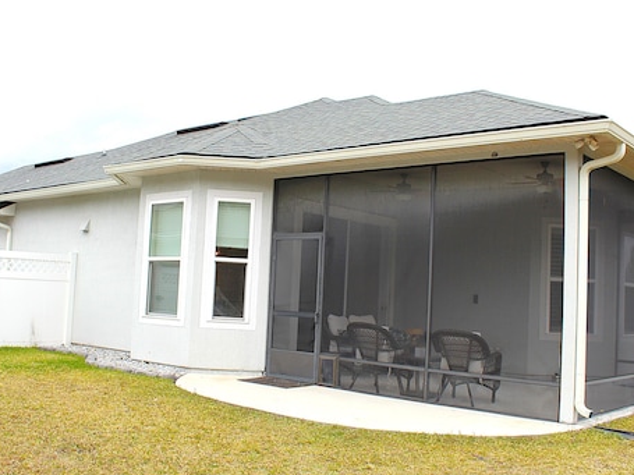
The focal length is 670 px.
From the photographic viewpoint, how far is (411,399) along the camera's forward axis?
785cm

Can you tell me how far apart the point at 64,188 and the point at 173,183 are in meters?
3.39

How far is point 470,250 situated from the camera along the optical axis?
7.55 metres

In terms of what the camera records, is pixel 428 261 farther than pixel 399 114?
No

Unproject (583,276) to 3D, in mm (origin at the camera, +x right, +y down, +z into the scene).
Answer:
(2658, 389, 6779)

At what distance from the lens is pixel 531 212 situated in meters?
7.22

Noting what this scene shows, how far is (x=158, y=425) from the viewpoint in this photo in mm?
6015

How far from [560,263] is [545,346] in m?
0.86

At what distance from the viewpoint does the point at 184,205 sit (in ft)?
31.0

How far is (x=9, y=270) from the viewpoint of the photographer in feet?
37.7

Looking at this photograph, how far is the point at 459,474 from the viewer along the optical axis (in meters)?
4.92

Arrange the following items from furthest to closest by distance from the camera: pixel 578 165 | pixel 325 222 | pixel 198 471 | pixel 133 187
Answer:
pixel 133 187, pixel 325 222, pixel 578 165, pixel 198 471

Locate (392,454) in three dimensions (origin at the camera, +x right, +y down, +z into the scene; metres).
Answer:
(0.60, 1.74, 5.38)

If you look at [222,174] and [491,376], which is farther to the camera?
[222,174]

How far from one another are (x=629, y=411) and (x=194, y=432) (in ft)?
17.7

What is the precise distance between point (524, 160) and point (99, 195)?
25.6 feet

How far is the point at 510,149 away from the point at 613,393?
3202 millimetres

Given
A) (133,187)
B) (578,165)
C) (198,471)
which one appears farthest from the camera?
(133,187)

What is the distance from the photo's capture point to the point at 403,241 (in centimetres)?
798

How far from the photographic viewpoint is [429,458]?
17.4 feet

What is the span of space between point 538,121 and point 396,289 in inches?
98.3

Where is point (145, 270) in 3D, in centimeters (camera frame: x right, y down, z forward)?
(-254, 49, 988)

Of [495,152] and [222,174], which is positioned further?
[222,174]
